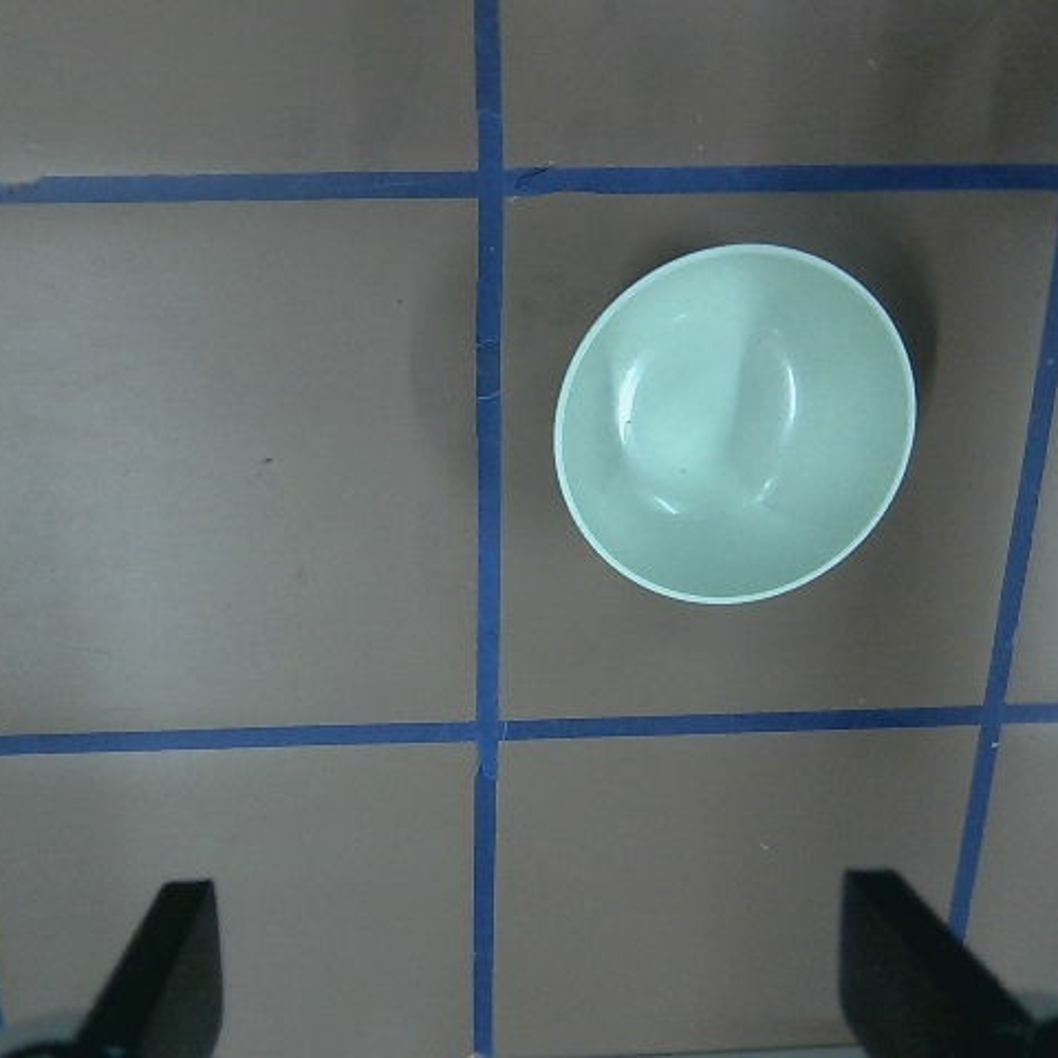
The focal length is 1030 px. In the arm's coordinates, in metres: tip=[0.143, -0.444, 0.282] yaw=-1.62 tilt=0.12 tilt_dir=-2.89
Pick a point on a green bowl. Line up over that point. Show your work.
Green bowl: pixel (735, 413)
Spot straight below the gripper: (451, 511)
Gap right in the image ≈ 0.119 m
Gap up in the image ≈ 0.040 m
Image right, in the arm's axes = (cos(yaw), sin(yaw)) = (cos(-1.62), sin(-1.62)) = (-0.049, -0.999)
Image up, in the arm's axes = (-sin(yaw), cos(yaw)) = (0.999, -0.049)
Move = gap right · image right + gap up · image up = 0.119 · (-0.049, -0.999) + 0.040 · (0.999, -0.049) = (0.034, -0.121) m
Goal = tip + move = (0.143, -0.444) + (0.034, -0.121) = (0.177, -0.565) m
Length of the move = √(0.034² + (-0.121)²) = 0.126 m
Lined up before moving (within 0.02 m)? 0.126 ≥ 0.02, so no
